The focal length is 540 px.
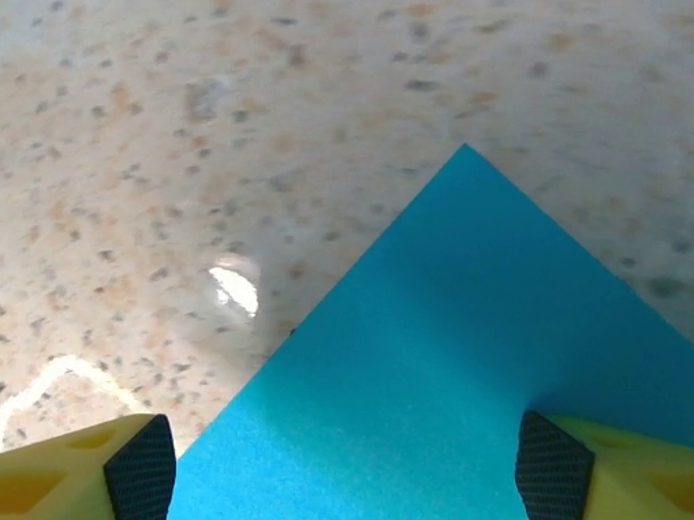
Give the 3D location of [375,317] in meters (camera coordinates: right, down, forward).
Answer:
(0.005, 0.010, 0.097)

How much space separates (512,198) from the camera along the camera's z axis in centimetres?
8.5

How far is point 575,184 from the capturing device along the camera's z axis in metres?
0.082

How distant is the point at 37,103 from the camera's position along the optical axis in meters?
0.109

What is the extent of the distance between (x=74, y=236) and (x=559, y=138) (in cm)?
9.8

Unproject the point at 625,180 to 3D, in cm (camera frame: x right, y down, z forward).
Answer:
(4.1, -1.2, 7.9)

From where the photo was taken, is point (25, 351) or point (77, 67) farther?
point (25, 351)

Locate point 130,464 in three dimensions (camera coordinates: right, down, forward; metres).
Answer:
(-0.031, 0.029, 0.077)

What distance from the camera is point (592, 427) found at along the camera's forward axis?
8.3 cm

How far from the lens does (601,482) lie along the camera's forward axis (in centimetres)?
6.7

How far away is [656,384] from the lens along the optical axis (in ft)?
0.278

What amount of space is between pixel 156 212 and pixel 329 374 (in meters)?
0.047

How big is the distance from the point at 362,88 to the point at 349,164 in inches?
0.51

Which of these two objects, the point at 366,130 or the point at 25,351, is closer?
the point at 366,130

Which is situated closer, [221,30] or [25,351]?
[221,30]

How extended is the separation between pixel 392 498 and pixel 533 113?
0.247 ft

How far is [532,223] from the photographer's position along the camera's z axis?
8.5 cm

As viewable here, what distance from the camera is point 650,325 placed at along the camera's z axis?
0.273 feet

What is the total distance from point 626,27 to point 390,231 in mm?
46

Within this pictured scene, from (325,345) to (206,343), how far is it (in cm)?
2.6

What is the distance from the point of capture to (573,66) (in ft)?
0.255
